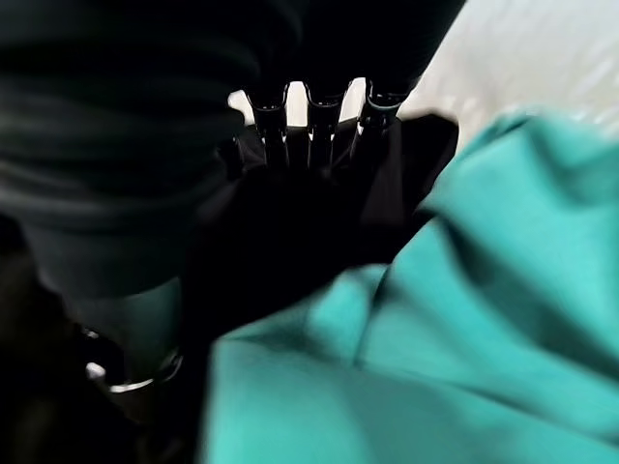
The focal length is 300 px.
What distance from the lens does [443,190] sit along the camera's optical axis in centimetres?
11.5

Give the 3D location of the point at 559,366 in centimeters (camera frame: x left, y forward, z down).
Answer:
(-8.1, 9.3, 3.7)

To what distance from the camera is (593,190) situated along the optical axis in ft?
0.323

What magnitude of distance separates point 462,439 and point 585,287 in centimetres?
5.9

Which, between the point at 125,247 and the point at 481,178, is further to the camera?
the point at 481,178

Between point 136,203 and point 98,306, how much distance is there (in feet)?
0.093

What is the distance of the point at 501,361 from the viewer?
0.315ft

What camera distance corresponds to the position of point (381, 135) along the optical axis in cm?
13.1

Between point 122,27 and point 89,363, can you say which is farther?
point 89,363

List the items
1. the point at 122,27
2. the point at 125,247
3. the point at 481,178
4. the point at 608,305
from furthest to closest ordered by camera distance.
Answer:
the point at 481,178
the point at 608,305
the point at 125,247
the point at 122,27

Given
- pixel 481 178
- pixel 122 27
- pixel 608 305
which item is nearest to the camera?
pixel 122 27

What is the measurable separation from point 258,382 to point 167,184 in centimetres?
9.2

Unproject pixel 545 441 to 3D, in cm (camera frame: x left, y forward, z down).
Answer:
(-6.5, 7.9, 5.1)

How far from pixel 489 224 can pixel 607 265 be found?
0.106ft

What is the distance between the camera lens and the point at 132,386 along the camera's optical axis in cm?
9.1

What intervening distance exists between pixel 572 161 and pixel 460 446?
0.316 feet

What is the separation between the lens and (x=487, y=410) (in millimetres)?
83

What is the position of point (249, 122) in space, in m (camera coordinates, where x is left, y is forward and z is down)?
(0.023, 0.155, -0.063)

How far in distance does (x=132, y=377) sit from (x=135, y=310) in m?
0.029

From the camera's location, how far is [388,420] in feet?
0.254

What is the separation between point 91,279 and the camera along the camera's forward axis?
0.206ft

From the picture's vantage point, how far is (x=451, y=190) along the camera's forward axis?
0.112 meters
